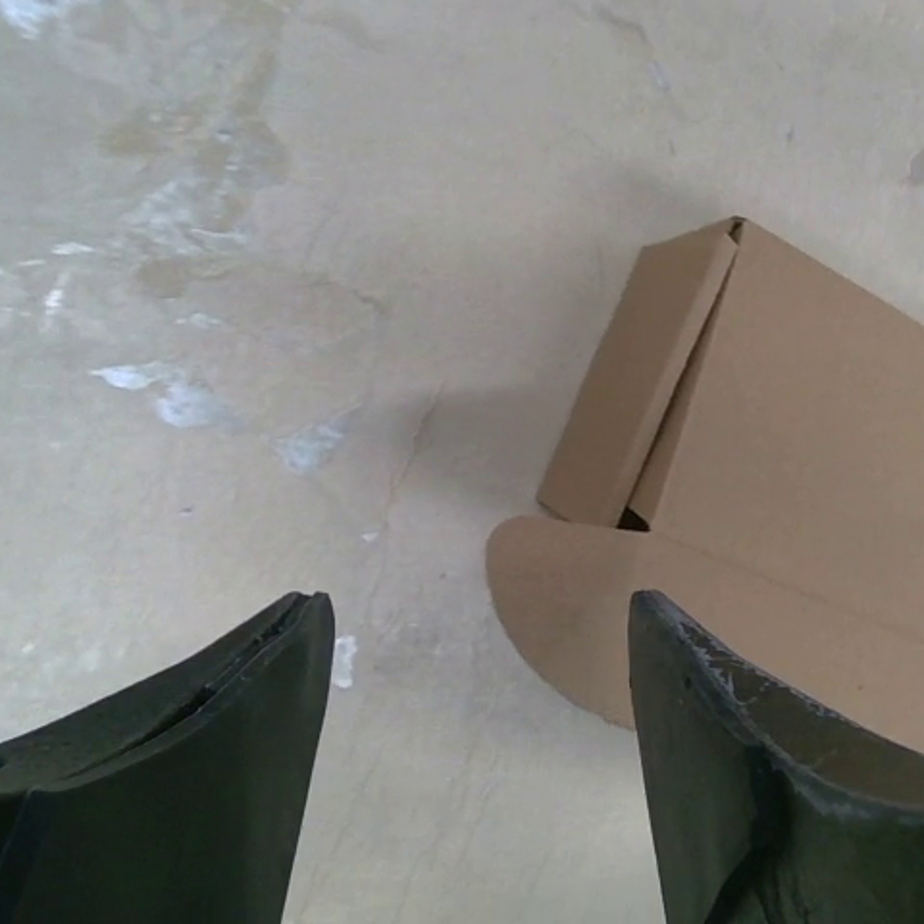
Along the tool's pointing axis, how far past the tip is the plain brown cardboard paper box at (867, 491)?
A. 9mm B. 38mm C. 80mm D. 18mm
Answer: C.
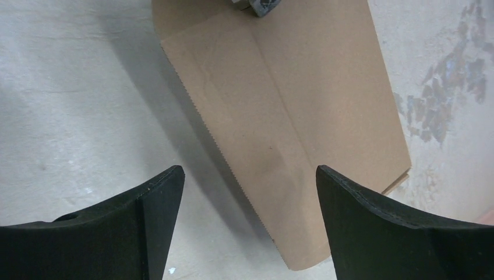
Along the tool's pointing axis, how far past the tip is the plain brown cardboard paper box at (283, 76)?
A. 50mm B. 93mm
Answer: A.
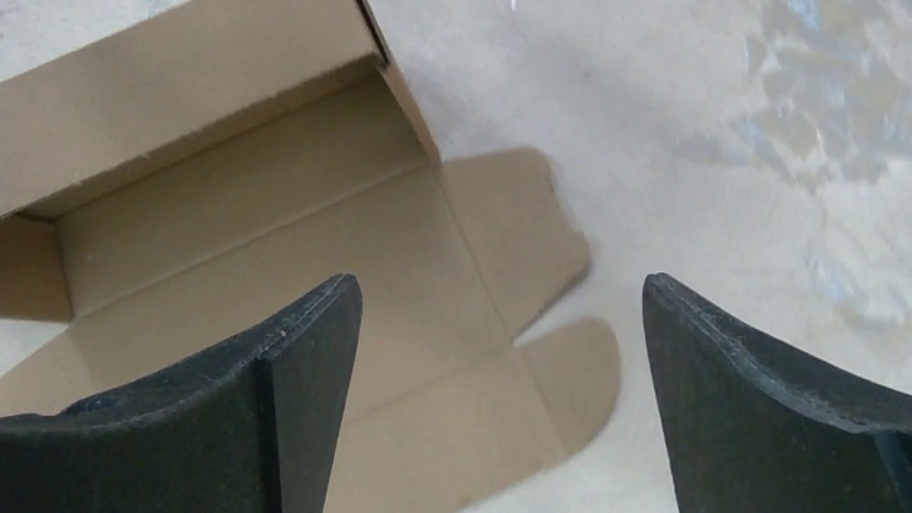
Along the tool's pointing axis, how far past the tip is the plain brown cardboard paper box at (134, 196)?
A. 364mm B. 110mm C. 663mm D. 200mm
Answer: B.
